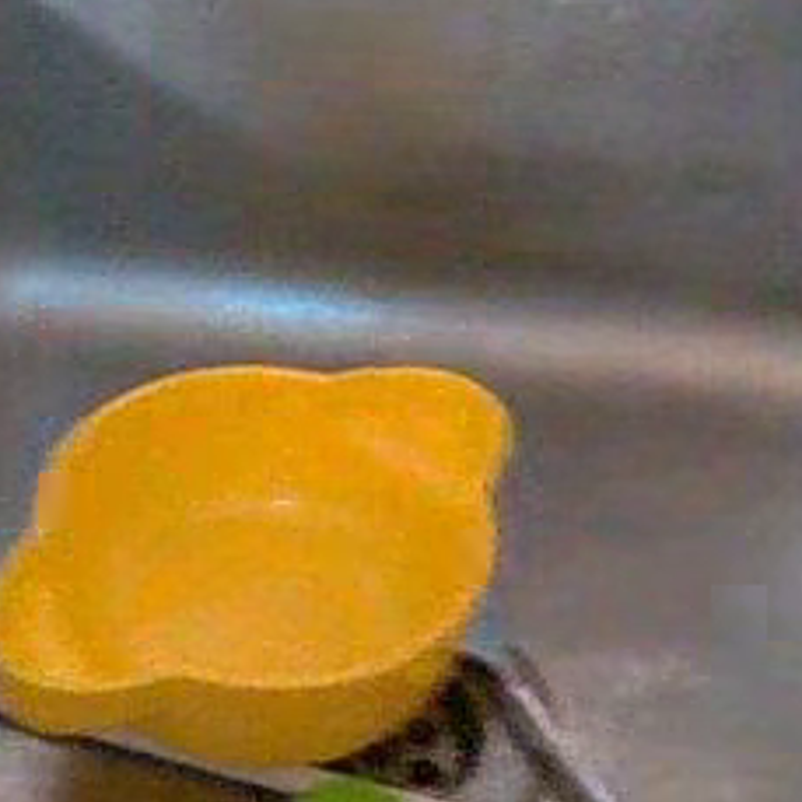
**Question:** How wide do my fingers need to spread to hold the yellow bowl?
**Answer:** 104 millimetres

**Question:** How far does the yellow bowl lie from the point of view of this shot?
**Answer:** 347 millimetres

